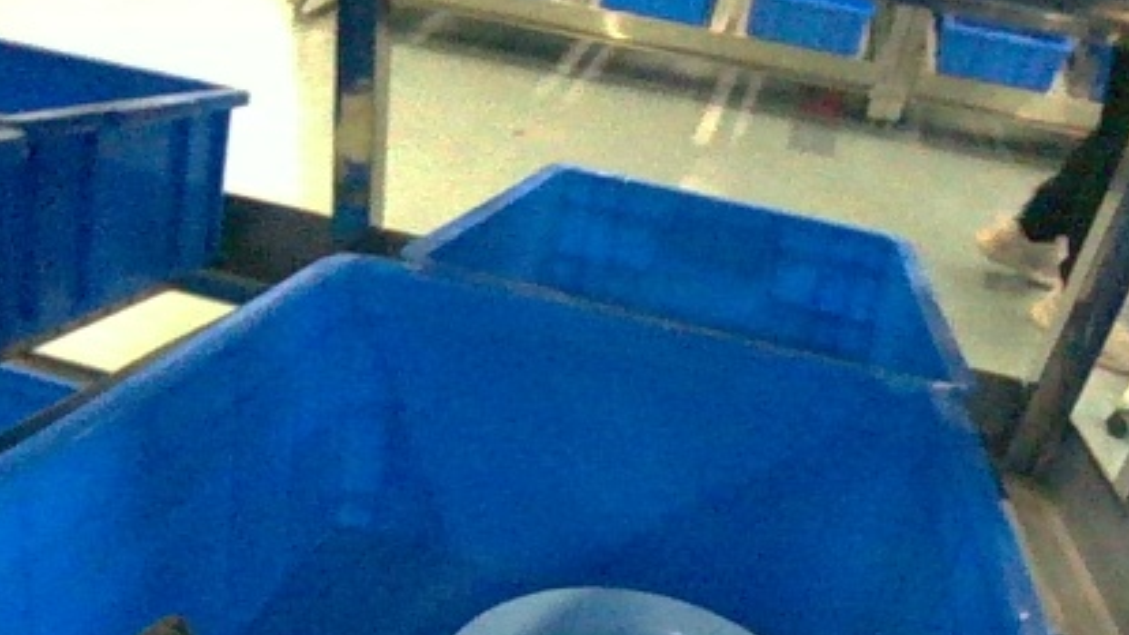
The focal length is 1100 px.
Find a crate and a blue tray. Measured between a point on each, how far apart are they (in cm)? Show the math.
Crate: pixel (830, 290), depth ≈ 99.2 cm
Blue tray: pixel (394, 448), depth ≈ 61.8 cm
Difference across the image ≈ 36.7 cm
Depth difference = 99.2 - 61.8 = 37.4 cm
Straight-line distance = √(difference across the image² + depth difference²) = √(36.7² + 37.4²) = 52.4 cm
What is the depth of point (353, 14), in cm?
94.3
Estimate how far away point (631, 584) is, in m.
0.620
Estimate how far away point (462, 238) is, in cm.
72.2
